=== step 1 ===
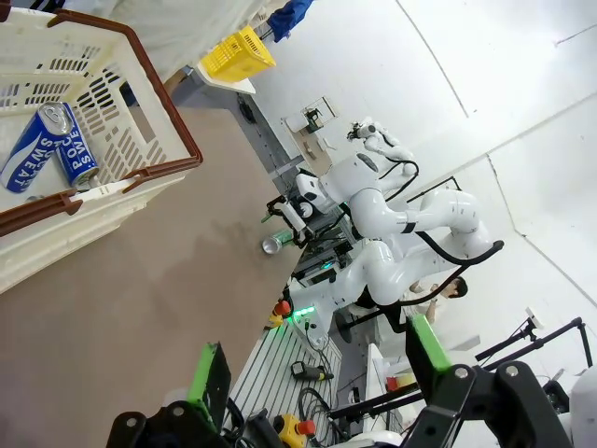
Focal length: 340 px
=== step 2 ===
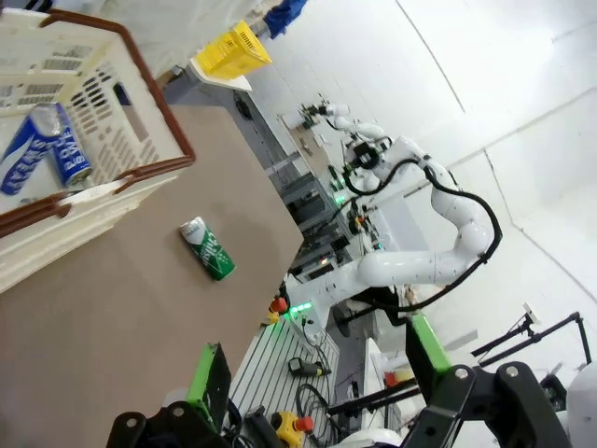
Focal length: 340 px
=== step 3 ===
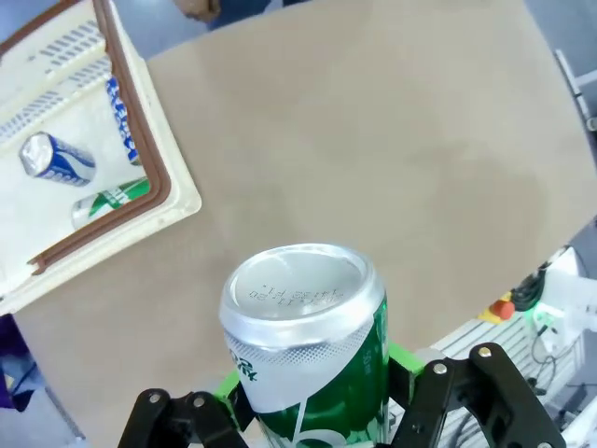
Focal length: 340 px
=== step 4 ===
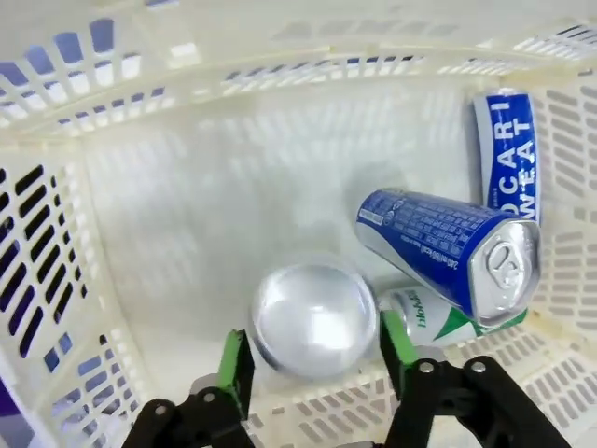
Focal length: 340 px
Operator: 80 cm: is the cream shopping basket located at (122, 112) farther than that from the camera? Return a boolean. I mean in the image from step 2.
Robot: false
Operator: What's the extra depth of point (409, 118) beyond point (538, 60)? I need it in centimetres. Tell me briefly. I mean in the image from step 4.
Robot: Around 7.2 cm, I think.
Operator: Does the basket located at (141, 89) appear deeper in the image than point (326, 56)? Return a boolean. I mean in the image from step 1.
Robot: false
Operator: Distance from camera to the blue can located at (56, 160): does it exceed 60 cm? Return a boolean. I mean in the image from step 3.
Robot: false
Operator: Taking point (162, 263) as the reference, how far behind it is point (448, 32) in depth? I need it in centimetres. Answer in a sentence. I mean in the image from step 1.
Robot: Point (448, 32) is farther by 303.0 cm.
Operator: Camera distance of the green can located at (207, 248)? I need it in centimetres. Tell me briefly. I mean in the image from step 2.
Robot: Depth: 65.2 cm.
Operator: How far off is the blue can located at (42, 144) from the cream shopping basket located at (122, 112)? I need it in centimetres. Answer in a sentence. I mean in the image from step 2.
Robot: I'd say 14.9 cm.
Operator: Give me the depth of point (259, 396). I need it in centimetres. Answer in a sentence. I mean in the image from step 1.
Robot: The depth is 80.5 cm.
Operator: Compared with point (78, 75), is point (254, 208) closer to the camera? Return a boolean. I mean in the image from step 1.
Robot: false
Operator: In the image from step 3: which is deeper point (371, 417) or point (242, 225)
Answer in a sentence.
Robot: Point (242, 225) is the farther one.
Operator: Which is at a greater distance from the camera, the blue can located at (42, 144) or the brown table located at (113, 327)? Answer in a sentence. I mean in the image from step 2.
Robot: The brown table is further away.
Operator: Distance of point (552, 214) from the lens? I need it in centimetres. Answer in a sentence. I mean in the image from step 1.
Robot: It's 364.1 cm away.
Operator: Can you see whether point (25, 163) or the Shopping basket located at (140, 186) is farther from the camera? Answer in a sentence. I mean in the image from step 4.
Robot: The Shopping basket located at (140, 186) is the more distant one.
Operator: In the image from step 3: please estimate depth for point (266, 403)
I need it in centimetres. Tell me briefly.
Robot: 9.5 cm or so.
